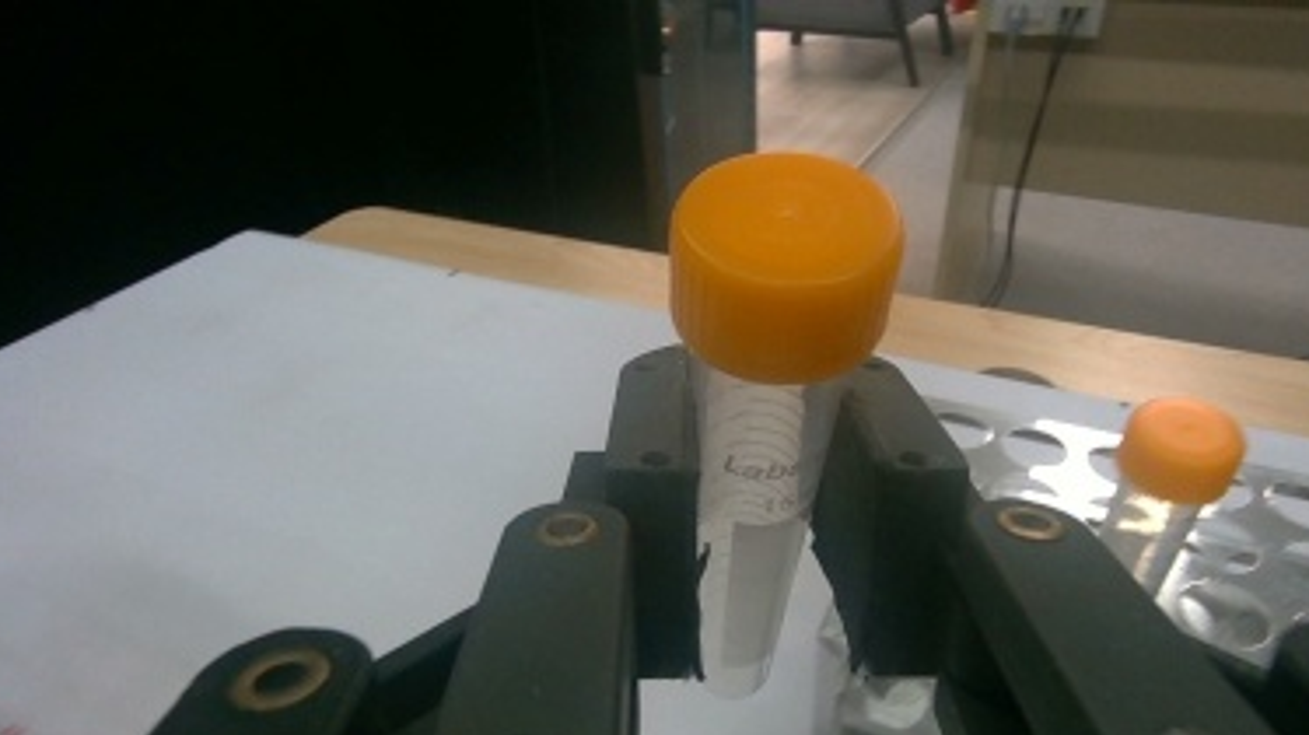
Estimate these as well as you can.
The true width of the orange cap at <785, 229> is 2 cm.
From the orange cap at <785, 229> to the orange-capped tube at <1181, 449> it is 12 cm.
